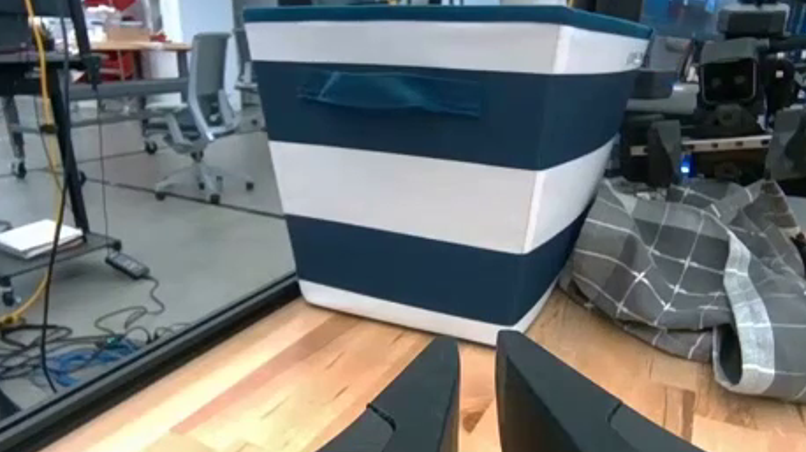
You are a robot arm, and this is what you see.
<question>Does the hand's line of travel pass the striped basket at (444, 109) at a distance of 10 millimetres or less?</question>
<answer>no</answer>
